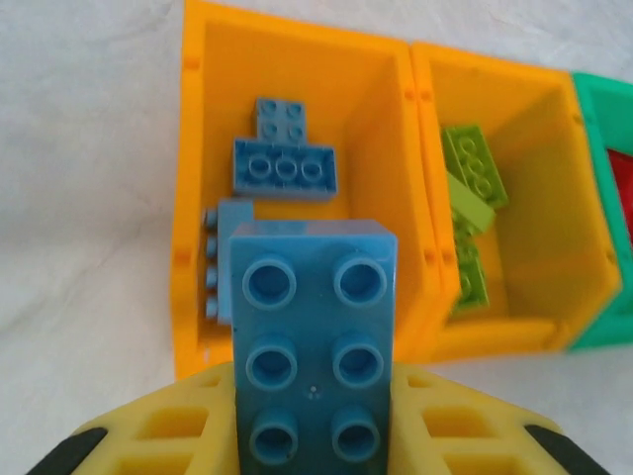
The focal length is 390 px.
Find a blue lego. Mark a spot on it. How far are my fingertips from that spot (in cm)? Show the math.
Where the fingertips would meet: at (314, 385), depth ≈ 9.3 cm
Blue lego: at (280, 119), depth ≈ 24.0 cm
Forward = object depth − fingertip depth = 24.0 − 9.3 = 14.7 cm
Right of the fingertips ≈ -2.0 cm
Down from the fingertips ≈ -10.9 cm
Straight-line distance = √(forward² + right² + down²) = √(14.7² + (-2.0)² + (-10.9)²) = 18.4 cm
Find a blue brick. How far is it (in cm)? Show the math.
Location: (313, 282)
Edge pixels: (233, 347), (391, 347)
Size in pixels = 391 − 233 = 158 px
Physical size ≈ 3.0 cm
Depth = focal length × physical size ÷ size in pixels = 390 × 3.0 ÷ 158 = 7.4 cm
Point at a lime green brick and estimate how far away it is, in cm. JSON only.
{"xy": [467, 152], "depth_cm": 28.3}
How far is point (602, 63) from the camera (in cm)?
39.3
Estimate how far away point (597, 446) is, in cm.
28.5
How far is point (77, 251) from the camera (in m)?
0.211
